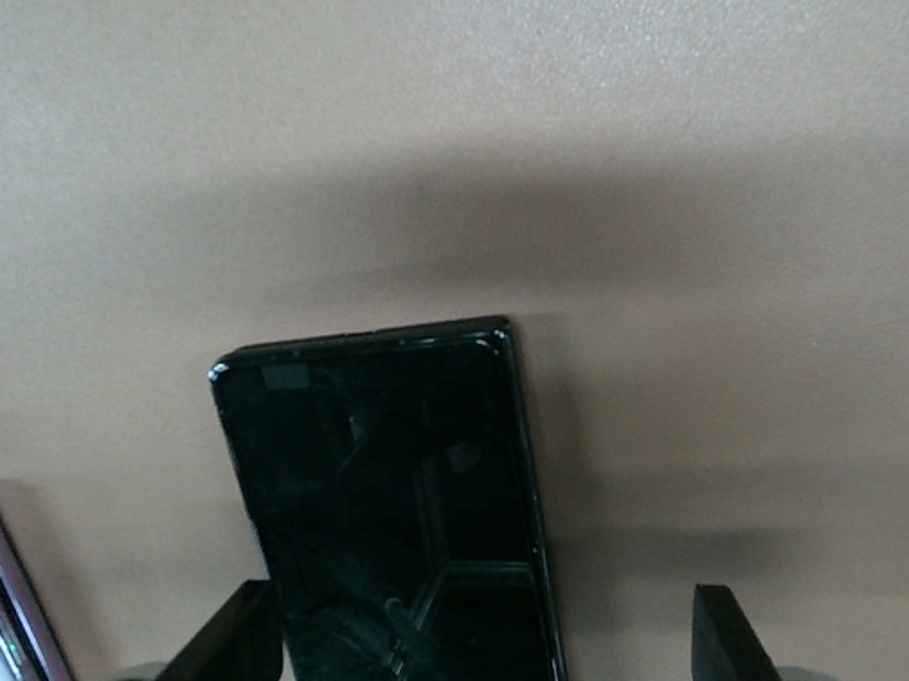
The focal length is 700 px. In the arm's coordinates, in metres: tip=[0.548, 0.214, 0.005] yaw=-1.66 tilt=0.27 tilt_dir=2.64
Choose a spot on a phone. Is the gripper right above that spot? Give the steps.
Phone: pixel (380, 445)
Spot straight below the gripper: (489, 597)
Offset right in the image: about -0.023 m
Offset up in the image: about 0.039 m
Image right, in the arm's axes = (cos(yaw), sin(yaw)) = (cos(-1.66), sin(-1.66)) = (-0.089, -0.996)
Image up, in the arm's axes = (-sin(yaw), cos(yaw)) = (0.996, -0.089)
Move = offset right * image right + offset up * image up = -0.023 * (-0.089, -0.996) + 0.039 * (0.996, -0.089) = (0.041, 0.019) m
Target = tip + move = (0.548, 0.214) + (0.041, 0.019) = (0.589, 0.233) m
Distance to move = sqrt(0.041^2 + 0.019^2) = 0.045 m
Lined up (within 0.02 m)? 0.045 >= 0.02, so no
